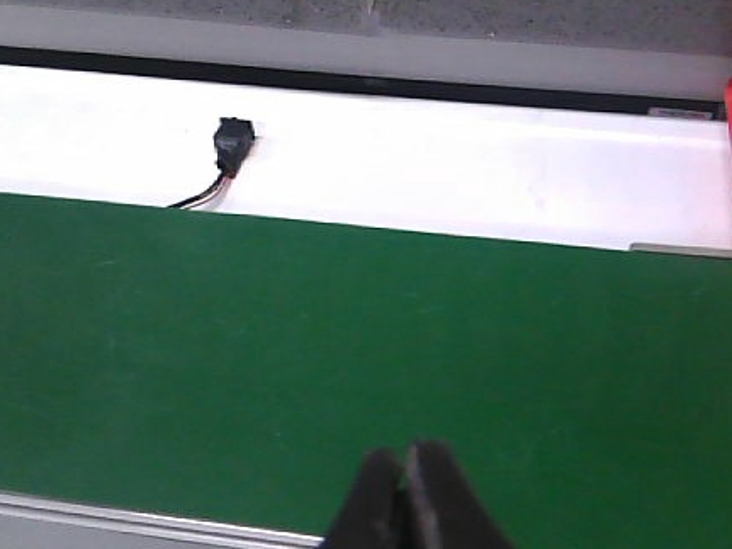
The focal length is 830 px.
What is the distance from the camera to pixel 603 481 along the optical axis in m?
0.302

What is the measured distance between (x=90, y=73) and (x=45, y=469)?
345mm

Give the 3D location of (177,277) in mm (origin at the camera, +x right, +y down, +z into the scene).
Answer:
(-84, 2, 377)

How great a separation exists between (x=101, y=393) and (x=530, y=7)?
308mm

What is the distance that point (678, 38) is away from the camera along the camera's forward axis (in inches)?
18.37

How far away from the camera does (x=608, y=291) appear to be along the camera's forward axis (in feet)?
1.159

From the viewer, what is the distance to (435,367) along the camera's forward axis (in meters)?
0.338

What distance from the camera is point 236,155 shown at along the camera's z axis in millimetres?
517

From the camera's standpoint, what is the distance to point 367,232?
384 mm

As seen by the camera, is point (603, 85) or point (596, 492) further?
point (603, 85)

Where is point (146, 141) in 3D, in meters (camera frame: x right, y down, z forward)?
(-0.139, -0.084, 0.541)

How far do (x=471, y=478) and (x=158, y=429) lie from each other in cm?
12.3

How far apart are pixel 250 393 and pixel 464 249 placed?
0.114 m

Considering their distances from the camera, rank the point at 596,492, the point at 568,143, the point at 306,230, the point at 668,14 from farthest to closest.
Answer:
the point at 568,143
the point at 668,14
the point at 306,230
the point at 596,492

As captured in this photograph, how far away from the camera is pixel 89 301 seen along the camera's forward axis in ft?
1.224

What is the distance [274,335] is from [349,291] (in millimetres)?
38

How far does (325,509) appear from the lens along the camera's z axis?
0.305 m

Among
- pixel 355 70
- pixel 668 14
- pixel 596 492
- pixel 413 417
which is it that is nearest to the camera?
pixel 596 492

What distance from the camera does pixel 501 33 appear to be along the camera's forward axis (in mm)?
488

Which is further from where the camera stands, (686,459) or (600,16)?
(600,16)

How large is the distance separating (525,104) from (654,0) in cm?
10.9

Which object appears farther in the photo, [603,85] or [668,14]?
[603,85]

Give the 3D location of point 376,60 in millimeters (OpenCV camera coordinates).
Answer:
(7, -137, 538)
